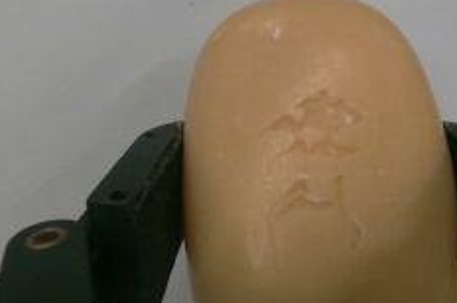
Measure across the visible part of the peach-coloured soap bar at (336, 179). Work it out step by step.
Physical size ≈ 5.1 cm
Edge pixels: (186, 179), (452, 179)
Apparent size = 452 − 186 = 266 px
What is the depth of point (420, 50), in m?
0.16
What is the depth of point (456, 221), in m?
0.08
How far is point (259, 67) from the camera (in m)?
0.08
